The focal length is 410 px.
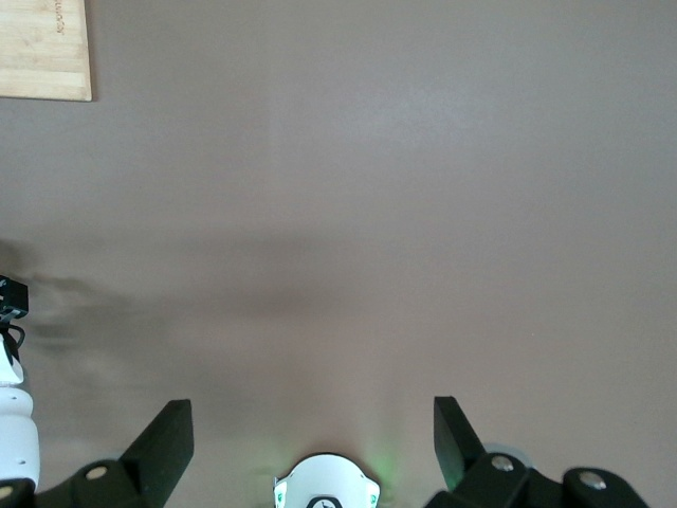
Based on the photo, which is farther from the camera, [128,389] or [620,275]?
[128,389]

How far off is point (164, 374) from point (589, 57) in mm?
823

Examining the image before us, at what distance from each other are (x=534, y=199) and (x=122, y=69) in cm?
64.2

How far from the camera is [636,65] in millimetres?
581

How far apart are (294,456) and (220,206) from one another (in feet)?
1.492

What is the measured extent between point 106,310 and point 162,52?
41.3cm

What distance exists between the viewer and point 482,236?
2.089 ft

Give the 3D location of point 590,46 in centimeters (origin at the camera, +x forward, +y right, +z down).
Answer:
(57.6, 35.5, -29.8)

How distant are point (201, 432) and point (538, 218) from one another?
2.193ft

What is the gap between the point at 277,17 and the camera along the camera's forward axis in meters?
0.572

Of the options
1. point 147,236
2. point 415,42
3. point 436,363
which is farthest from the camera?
point 436,363

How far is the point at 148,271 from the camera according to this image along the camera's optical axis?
653 mm

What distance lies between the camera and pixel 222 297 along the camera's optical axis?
2.171 ft

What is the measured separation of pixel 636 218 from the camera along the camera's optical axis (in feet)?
2.060

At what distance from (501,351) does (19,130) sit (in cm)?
82.8

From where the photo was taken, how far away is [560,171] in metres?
0.614

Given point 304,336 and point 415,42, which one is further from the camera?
point 304,336

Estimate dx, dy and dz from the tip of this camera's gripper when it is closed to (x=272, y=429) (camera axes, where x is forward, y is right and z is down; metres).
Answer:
(0.549, -0.109, 0.243)

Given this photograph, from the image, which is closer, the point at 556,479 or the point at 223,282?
the point at 223,282

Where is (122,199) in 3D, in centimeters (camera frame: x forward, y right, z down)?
(62.9, -33.8, -8.7)

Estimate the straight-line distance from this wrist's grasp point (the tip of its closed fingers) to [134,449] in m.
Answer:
0.068

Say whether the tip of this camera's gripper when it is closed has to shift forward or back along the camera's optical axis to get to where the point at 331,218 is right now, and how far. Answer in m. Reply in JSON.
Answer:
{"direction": "forward", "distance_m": 0.469}

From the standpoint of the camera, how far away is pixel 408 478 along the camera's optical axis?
732 mm

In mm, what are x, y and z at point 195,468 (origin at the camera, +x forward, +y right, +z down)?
(732, -263, 383)

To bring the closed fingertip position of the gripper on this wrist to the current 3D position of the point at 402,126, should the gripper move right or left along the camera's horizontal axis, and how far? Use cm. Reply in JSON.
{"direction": "right", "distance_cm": 10.1}

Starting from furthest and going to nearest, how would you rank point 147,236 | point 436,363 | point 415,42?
point 436,363 → point 147,236 → point 415,42

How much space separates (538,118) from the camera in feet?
1.962
